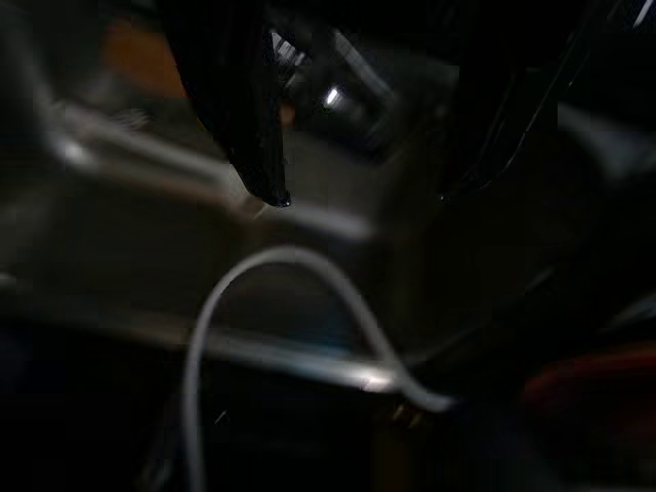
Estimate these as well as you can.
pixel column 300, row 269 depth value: 51.8 cm
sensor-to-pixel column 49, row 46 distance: 39.3 cm
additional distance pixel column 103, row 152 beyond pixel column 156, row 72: 7.7 cm
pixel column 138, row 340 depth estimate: 44.4 cm
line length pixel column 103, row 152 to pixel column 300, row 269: 27.4 cm
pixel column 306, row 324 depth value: 48.4 cm
